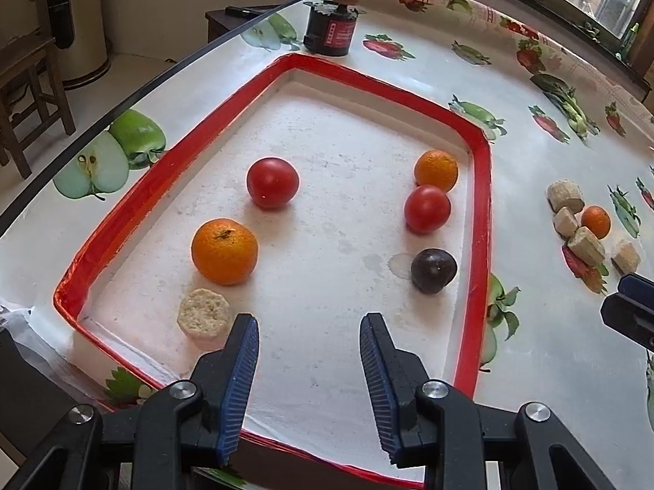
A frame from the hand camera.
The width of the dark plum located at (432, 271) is 2.9 cm.
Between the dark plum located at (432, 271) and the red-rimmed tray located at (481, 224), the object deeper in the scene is the red-rimmed tray.
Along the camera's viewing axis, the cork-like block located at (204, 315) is 14.8 cm out.
